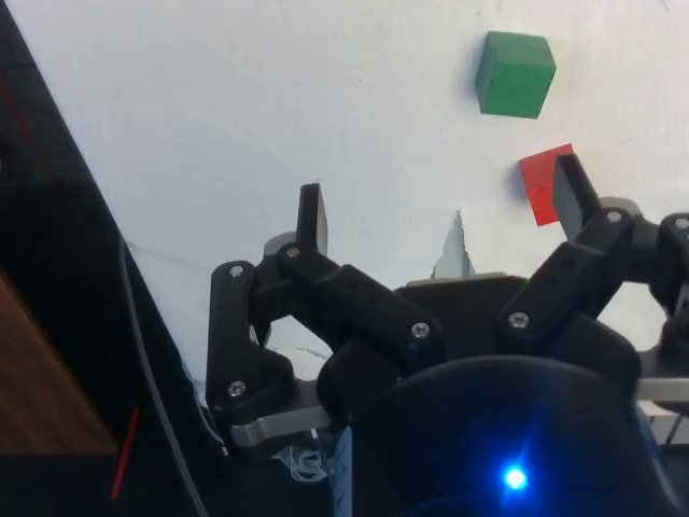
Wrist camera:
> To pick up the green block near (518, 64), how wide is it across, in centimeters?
6.1 cm.
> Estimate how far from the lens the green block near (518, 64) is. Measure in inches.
20.1 in.
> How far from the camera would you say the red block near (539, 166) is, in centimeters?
61.8 cm.
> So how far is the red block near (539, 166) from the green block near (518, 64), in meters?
0.133 m.
